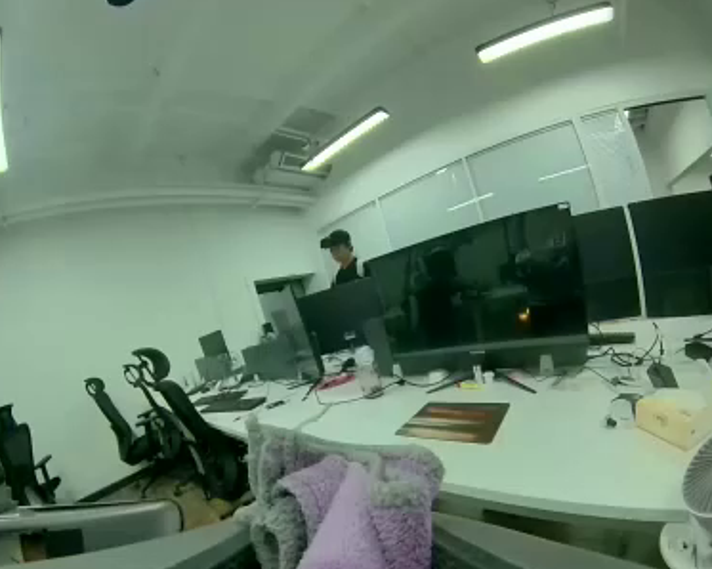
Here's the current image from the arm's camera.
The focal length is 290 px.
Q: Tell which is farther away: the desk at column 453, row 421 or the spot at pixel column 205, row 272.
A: the spot at pixel column 205, row 272
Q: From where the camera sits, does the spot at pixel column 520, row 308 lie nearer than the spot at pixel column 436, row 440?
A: nope
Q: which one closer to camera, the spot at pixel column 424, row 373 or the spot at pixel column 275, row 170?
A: the spot at pixel column 424, row 373
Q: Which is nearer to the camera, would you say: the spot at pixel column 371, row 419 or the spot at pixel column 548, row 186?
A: the spot at pixel column 371, row 419
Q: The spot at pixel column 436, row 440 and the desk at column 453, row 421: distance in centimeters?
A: 9.4 centimetres
